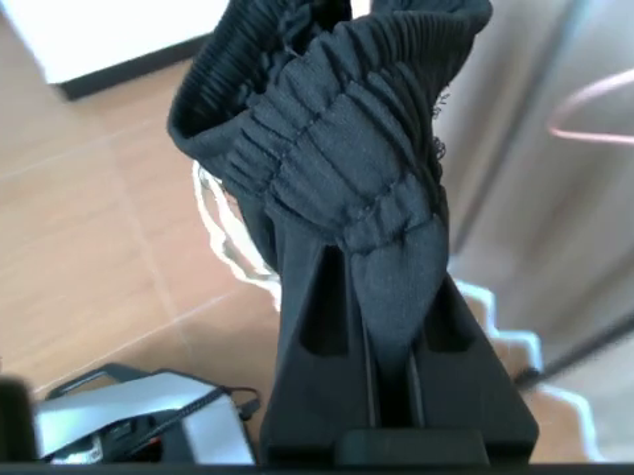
camera to the surface at (x=567, y=383) distance pls
I need it in m. Answer: approximately 1.08 m
What is the true 3D distance from the surface at (x=20, y=260) to the surface at (x=213, y=302)? I need it in m. Answer: approximately 0.63 m
Looking at this photo, what's the depth of the surface at (x=106, y=319)? I need it in m. Answer: approximately 1.26 m
Estimate the distance between the camera and the surface at (x=213, y=302). I need it in m. Answer: approximately 1.29 m
What is the distance between the surface at (x=238, y=339) and the surface at (x=106, y=319), measured point to point? I need it in m. Answer: approximately 0.39 m
How far is the surface at (x=567, y=383) from the surface at (x=181, y=172)? I need it in m. Answer: approximately 1.38 m
Is it the case that the surface at (x=181, y=172) is closer to the camera than the surface at (x=238, y=339)? Answer: nope
